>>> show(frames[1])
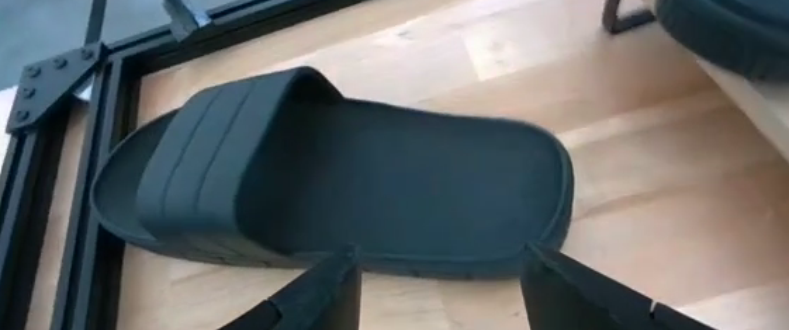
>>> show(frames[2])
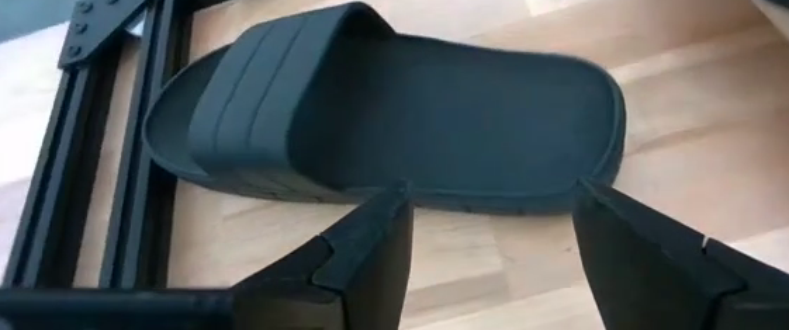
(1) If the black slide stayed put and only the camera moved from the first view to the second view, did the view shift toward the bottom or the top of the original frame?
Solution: The bottom
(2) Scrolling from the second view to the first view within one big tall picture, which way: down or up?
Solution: Up
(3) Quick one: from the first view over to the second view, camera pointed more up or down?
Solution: Down
